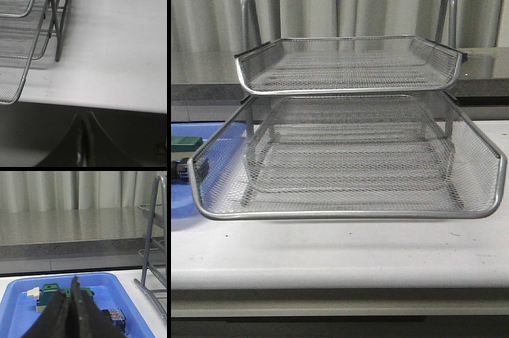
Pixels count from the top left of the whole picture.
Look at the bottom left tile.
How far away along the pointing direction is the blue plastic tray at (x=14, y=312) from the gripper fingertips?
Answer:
360 mm.
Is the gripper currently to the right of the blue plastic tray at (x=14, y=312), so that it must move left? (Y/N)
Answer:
Y.
